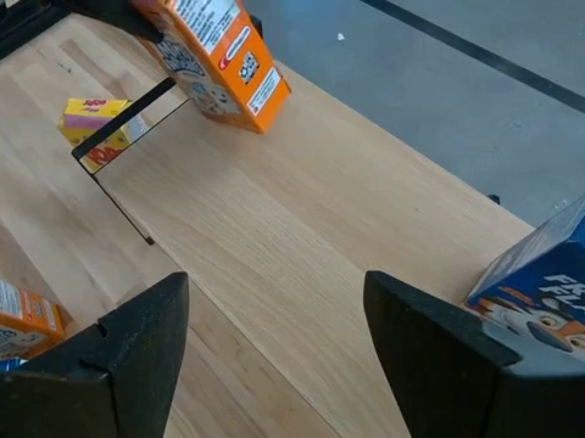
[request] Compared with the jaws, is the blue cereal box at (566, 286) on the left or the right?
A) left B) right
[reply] B
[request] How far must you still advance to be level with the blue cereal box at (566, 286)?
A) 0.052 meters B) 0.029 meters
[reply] A
